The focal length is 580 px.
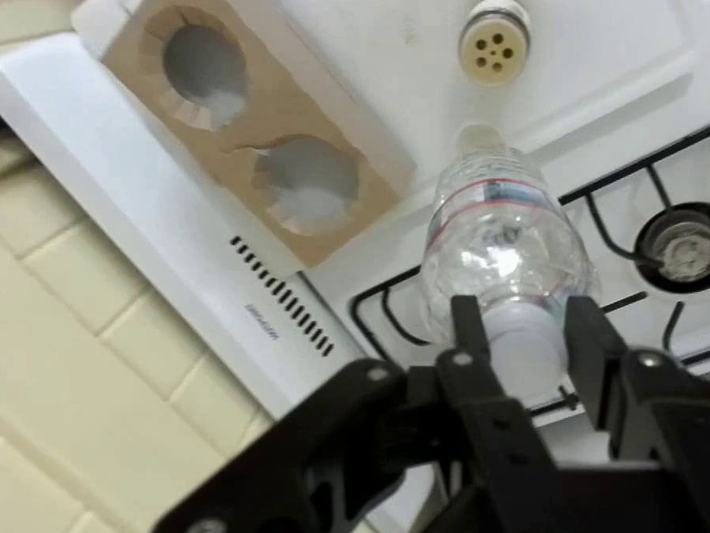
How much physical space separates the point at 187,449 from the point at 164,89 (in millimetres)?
294

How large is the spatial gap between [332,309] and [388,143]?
0.22m

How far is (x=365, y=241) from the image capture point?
597mm

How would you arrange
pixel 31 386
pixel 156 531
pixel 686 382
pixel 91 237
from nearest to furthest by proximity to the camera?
pixel 156 531, pixel 686 382, pixel 31 386, pixel 91 237

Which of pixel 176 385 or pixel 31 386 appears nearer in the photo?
pixel 31 386

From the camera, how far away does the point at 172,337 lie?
566mm

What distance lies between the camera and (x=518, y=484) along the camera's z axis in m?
0.08

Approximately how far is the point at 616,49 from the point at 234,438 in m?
0.47

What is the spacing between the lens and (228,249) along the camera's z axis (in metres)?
0.58

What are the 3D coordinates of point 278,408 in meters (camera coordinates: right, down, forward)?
(-0.075, 0.142, 0.585)

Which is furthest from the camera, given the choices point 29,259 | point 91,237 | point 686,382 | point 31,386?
point 91,237

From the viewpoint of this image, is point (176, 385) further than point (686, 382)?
Yes

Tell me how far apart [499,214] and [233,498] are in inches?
5.84

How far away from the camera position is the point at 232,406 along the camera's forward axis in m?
0.58

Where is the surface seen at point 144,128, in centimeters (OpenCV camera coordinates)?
(-19.2, -12.7, 55.8)

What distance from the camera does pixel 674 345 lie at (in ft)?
1.89

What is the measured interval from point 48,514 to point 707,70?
1.925 ft

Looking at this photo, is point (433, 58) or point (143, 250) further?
point (143, 250)

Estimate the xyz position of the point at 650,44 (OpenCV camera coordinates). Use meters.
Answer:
(0.220, -0.166, 0.412)

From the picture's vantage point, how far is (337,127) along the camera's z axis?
42.7 cm

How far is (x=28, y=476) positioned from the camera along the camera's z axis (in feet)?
1.36

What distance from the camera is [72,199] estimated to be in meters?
0.56

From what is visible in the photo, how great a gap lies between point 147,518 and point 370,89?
0.38m
